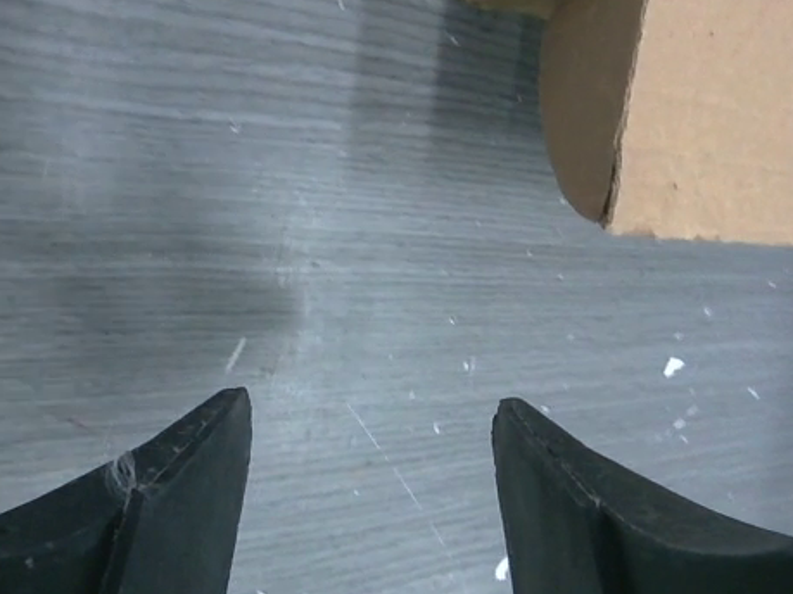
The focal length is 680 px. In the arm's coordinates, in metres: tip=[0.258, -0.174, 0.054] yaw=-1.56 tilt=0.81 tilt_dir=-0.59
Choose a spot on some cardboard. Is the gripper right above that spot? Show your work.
Cardboard: pixel (733, 56)
Spot straight below the gripper: (284, 354)
Error right in the picture ≈ 0.080 m
Error up in the picture ≈ 0.075 m
Picture right, in the arm's axes = (cos(yaw), sin(yaw)) = (cos(-1.56), sin(-1.56)) = (0.011, -1.000)
Picture up, in the arm's axes = (-sin(yaw), cos(yaw)) = (1.000, 0.011)
Move = error right × picture right + error up × picture up = 0.080 × (0.011, -1.000) + 0.075 × (1.000, 0.011) = (0.076, -0.079) m
Target = tip + move = (0.258, -0.174) + (0.076, -0.079) = (0.334, -0.253) m
Distance to move = √(0.076² + (-0.079)²) = 0.110 m
Lined up (within 0.02 m)? 0.110 ≥ 0.02, so no
